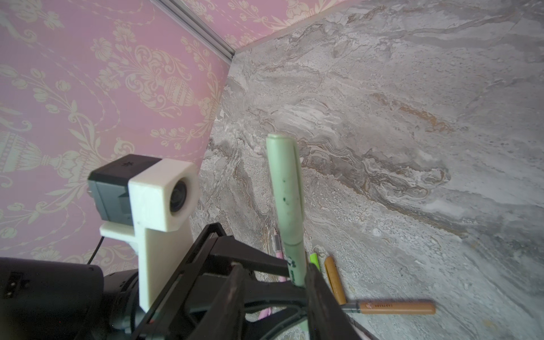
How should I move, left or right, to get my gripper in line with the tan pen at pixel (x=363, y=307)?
right
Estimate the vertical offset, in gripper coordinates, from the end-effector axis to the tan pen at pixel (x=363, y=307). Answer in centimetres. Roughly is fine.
down 18
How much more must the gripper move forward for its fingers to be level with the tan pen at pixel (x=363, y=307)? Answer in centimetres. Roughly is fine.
8
